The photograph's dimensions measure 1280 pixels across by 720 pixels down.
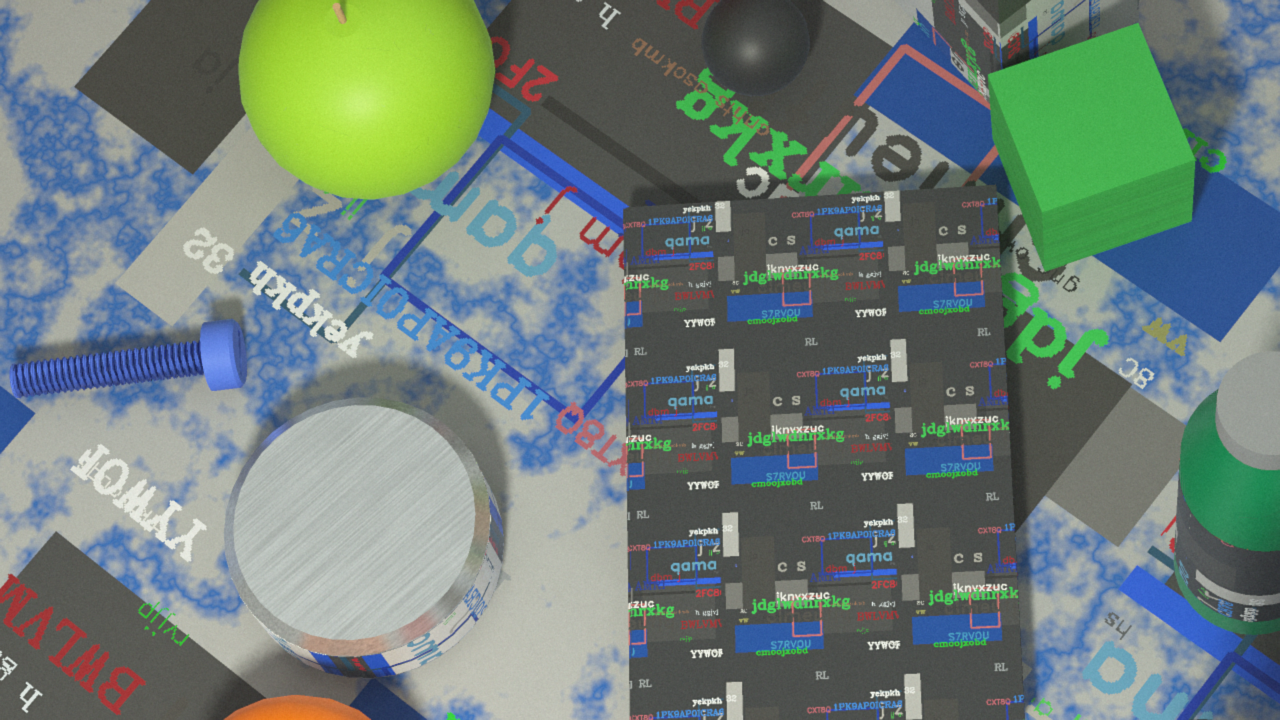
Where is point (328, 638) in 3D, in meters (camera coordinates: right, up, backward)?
(-0.096, -0.086, -1.084)

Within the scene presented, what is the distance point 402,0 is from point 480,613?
196 mm

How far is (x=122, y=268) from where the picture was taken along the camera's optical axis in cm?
117.5

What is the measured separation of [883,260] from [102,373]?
0.257 meters

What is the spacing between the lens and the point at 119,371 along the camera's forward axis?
1146 millimetres

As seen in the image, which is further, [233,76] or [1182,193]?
[233,76]

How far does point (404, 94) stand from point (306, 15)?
0.041m

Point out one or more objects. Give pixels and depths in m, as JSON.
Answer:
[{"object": "bolt", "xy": [142, 365], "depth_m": 1.145}]

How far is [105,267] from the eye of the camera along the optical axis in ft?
3.857

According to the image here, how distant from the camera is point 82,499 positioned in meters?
1.148

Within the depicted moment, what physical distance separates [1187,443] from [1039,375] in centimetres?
13.1

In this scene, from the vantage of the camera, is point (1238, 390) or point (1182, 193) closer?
point (1238, 390)

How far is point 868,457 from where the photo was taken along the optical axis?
3.619 feet

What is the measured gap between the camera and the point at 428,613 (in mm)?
1083

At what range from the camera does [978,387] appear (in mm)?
1107

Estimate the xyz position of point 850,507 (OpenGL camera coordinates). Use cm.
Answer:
(6.6, -4.6, -109.8)

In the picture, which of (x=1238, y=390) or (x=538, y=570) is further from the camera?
(x=538, y=570)

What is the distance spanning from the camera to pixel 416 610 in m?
1.083
